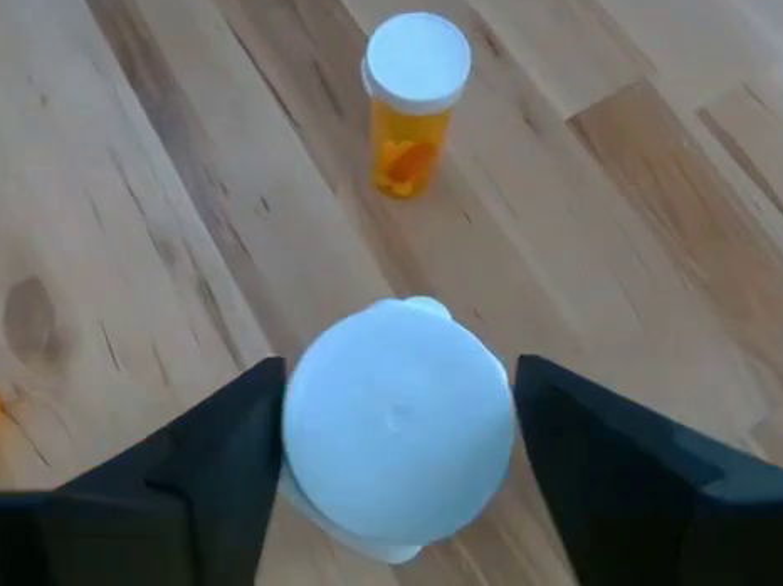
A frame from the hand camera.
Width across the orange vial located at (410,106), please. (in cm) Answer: About 2.3cm.
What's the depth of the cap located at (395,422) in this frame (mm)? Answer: About 91mm.
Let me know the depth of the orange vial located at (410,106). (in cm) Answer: About 13.8cm.
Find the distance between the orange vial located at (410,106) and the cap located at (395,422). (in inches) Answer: About 3.3in.
